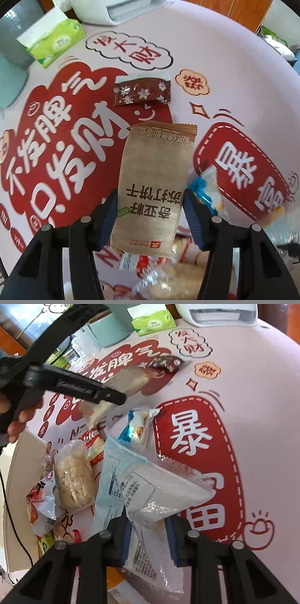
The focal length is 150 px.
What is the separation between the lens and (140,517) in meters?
0.098

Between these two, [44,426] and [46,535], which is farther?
[44,426]

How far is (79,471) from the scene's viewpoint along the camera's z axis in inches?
7.41

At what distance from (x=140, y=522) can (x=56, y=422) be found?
14.15 inches

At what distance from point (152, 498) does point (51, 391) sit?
12.6cm

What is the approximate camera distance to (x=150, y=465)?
0.110m

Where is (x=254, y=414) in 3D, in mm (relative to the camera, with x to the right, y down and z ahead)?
(145, -58, 169)

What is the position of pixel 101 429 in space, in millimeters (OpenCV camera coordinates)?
(-84, -42, 249)

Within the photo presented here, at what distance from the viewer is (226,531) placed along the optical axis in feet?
0.424

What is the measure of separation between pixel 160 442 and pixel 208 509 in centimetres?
10.4

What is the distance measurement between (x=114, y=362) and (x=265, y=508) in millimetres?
451

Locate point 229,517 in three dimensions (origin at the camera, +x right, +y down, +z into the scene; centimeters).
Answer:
(8.6, 6.7, 13.5)

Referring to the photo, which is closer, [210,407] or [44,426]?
[210,407]

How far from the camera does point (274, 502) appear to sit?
0.394ft

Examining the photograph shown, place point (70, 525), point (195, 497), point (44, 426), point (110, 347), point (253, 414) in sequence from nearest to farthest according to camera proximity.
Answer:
point (195, 497) → point (253, 414) → point (70, 525) → point (44, 426) → point (110, 347)

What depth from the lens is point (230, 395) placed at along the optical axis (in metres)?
0.193

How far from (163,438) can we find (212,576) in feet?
0.567

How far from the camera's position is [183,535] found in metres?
0.076

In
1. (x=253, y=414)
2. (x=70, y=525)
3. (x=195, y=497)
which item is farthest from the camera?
(x=70, y=525)

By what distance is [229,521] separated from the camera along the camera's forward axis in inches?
5.24

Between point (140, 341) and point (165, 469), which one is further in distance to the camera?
point (140, 341)

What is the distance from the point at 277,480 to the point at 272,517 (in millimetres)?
45

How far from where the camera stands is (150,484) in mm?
105
